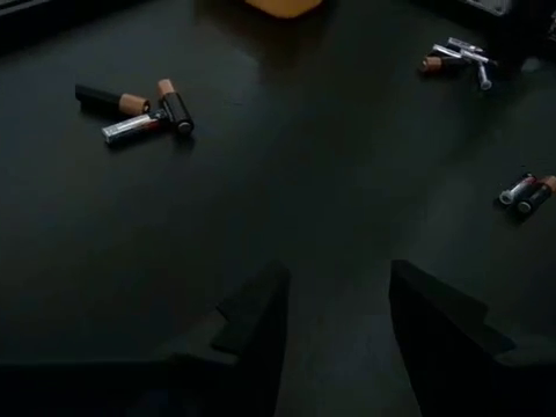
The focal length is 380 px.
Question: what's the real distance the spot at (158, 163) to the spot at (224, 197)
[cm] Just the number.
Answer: 5.0

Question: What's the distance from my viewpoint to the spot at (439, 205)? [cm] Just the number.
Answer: 26.2

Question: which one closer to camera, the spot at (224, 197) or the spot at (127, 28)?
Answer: spot at (224, 197)

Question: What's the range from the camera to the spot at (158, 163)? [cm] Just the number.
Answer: 24.9

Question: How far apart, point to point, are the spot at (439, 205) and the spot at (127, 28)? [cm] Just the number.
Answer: 30.6

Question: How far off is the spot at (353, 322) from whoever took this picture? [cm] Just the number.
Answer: 19.8

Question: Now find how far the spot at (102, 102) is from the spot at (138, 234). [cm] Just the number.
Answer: 11.0

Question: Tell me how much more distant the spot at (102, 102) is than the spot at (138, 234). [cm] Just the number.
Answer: 5.1

